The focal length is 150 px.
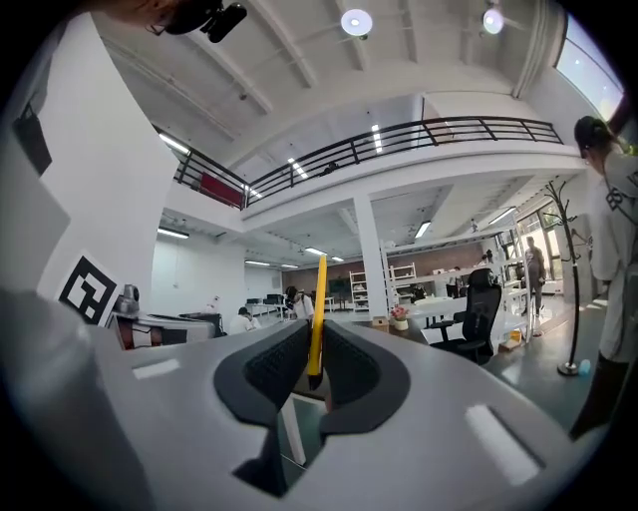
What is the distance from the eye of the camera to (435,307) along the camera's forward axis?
152.4cm

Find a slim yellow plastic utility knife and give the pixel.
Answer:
(316, 300)

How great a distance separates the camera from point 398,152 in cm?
193.0

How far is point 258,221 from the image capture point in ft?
8.346

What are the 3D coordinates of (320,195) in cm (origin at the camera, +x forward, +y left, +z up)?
(207.6, -1.9, 80.6)

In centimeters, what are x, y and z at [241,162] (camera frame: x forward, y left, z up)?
(362.7, 219.9, 253.2)

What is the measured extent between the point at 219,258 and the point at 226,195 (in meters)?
1.665

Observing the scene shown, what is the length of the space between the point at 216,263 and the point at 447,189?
4.987 meters

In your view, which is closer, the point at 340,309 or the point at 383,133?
the point at 383,133

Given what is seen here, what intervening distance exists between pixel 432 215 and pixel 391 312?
2.687 meters

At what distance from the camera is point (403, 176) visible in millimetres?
1621

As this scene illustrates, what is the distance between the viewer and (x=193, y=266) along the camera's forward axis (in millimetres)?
2813

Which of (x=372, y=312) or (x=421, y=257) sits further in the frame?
(x=421, y=257)

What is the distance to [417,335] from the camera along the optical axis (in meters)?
0.869

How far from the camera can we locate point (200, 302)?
109.08 inches

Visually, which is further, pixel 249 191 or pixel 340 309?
pixel 340 309

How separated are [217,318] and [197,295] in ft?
2.381

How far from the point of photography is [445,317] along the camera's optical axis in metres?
2.106
